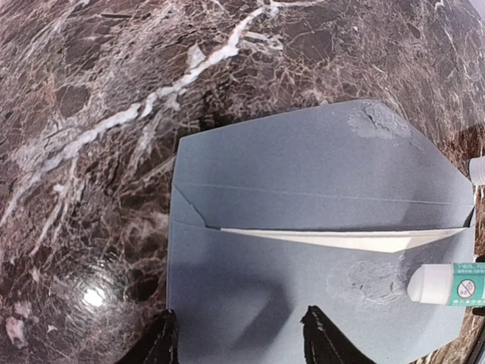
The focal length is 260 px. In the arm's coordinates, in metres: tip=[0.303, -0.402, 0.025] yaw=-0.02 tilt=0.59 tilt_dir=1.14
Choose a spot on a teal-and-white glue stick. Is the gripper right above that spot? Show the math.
Teal-and-white glue stick: at (452, 284)
Spot straight below the gripper: (237, 313)
Error right in the image ≈ 0.098 m
Error up in the image ≈ 0.003 m
Image right, in the arm's axes = (cos(yaw), sin(yaw)) = (cos(-0.02), sin(-0.02)) = (1.000, -0.020)
Image up, in the arm's axes = (-sin(yaw), cos(yaw)) = (0.020, 1.000)
Move = error right × image right + error up × image up = 0.098 × (1.000, -0.020) + 0.003 × (0.020, 1.000) = (0.098, 0.001) m
Goal = tip + move = (0.303, -0.402) + (0.098, 0.001) = (0.401, -0.401) m
Length of the move = √(0.098² + 0.001²) = 0.098 m
Lined up (within 0.02 m)? 0.098 ≥ 0.02, so no
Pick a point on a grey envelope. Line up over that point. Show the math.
Grey envelope: at (345, 166)
Spot straight below the gripper: (237, 313)
Error right in the image ≈ 0.055 m
Error up in the image ≈ 0.064 m
Image right, in the arm's axes = (cos(yaw), sin(yaw)) = (cos(-0.02), sin(-0.02)) = (1.000, -0.020)
Image up, in the arm's axes = (-sin(yaw), cos(yaw)) = (0.020, 1.000)
Move = error right × image right + error up × image up = 0.055 × (1.000, -0.020) + 0.064 × (0.020, 1.000) = (0.056, 0.063) m
Goal = tip + move = (0.303, -0.402) + (0.056, 0.063) = (0.359, -0.339) m
Length of the move = √(0.056² + 0.063²) = 0.084 m
Lined up before moving (within 0.02 m)? 0.084 ≥ 0.02, so no
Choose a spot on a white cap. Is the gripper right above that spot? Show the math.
White cap: at (430, 284)
Spot straight below the gripper: (237, 313)
Error right in the image ≈ 0.093 m
Error up in the image ≈ 0.003 m
Image right, in the arm's axes = (cos(yaw), sin(yaw)) = (cos(-0.02), sin(-0.02)) = (1.000, -0.020)
Image up, in the arm's axes = (-sin(yaw), cos(yaw)) = (0.020, 1.000)
Move = error right × image right + error up × image up = 0.093 × (1.000, -0.020) + 0.003 × (0.020, 1.000) = (0.093, 0.001) m
Goal = tip + move = (0.303, -0.402) + (0.093, 0.001) = (0.396, -0.401) m
Length of the move = √(0.093² + 0.001²) = 0.093 m
Lined up (within 0.02 m)? 0.093 ≥ 0.02, so no
